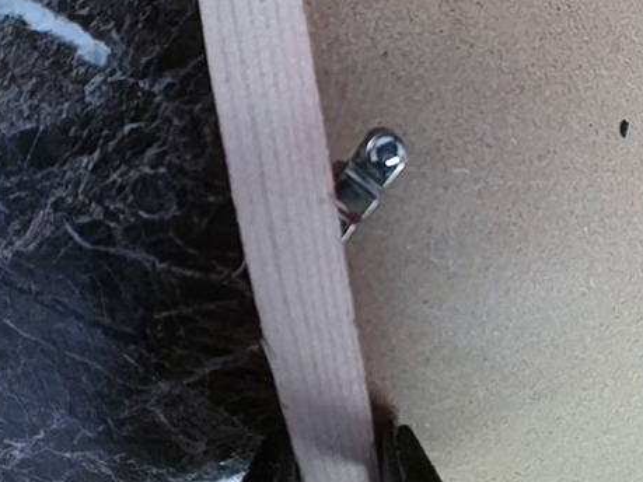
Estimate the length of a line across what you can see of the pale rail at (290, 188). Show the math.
Physical span ≈ 1.6 cm
Edges: (232, 199), (333, 181)
Apparent span = sqrt((333 - 232)^2 + (199 - 181)^2) = 103 px
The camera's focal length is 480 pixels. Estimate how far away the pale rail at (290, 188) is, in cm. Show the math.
Distance = focal length * physical span / apparent span = 480 * 1.6 / 103 = 7.5 cm
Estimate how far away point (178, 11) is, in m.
0.083
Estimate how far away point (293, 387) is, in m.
0.079
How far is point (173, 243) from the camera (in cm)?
9.0
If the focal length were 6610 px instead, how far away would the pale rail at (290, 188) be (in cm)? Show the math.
Distance = focal length * physical span / apparent span = 6610 * 1.6 / 103 = 102.7 cm
